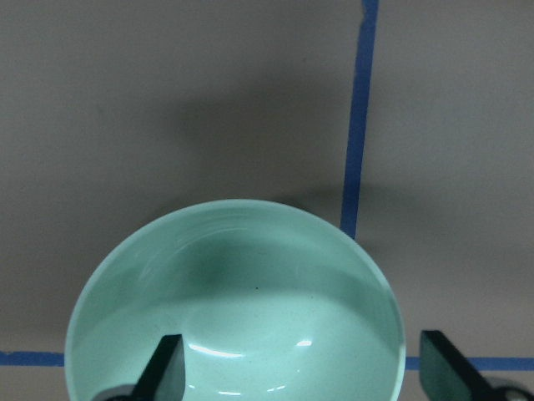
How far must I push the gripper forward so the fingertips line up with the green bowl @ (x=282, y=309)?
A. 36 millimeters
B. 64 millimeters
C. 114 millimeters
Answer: B
